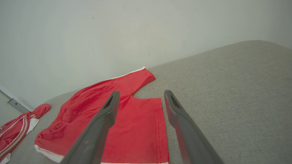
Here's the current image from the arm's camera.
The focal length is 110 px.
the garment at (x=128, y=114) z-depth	262 mm
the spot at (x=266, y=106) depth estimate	184 mm
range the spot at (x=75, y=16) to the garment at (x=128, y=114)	509 mm
